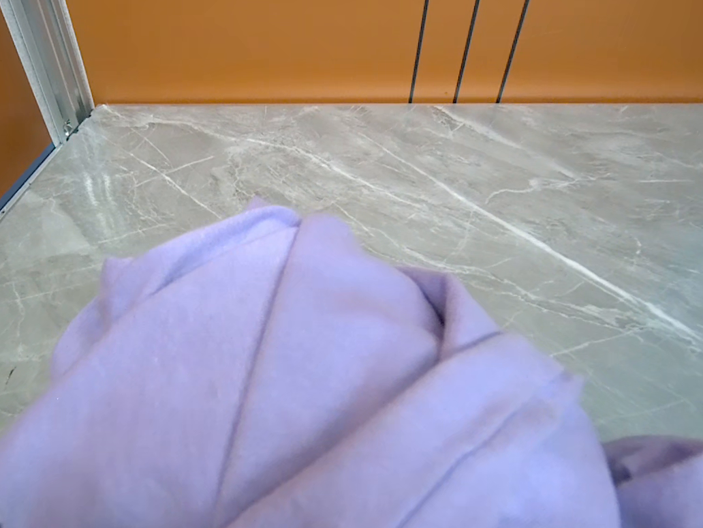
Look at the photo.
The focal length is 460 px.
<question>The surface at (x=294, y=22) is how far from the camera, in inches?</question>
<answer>roughly 16.1 in</answer>
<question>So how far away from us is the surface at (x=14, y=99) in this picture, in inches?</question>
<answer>roughly 14.4 in</answer>
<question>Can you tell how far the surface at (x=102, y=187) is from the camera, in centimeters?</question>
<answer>roughly 30.8 cm</answer>
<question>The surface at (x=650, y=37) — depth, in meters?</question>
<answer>roughly 0.430 m</answer>
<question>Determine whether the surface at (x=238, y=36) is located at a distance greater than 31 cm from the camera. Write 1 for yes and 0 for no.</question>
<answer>1</answer>
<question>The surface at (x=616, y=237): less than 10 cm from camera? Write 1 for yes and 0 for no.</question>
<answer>0</answer>
